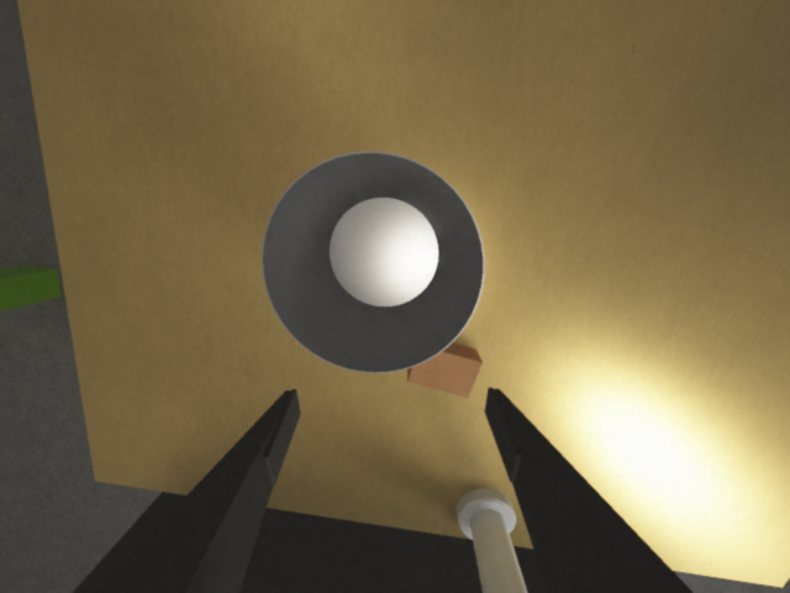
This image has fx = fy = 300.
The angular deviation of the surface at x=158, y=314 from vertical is 90 degrees.
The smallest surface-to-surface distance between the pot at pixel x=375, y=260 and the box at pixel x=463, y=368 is 0.034 m.
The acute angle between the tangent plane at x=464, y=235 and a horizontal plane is 79 degrees.
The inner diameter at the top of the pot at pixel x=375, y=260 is 0.193 m.
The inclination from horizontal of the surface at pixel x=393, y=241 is 0 degrees.
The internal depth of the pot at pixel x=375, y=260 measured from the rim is 0.125 m.
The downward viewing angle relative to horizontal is 74 degrees.
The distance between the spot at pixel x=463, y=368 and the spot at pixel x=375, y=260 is 0.177 m.
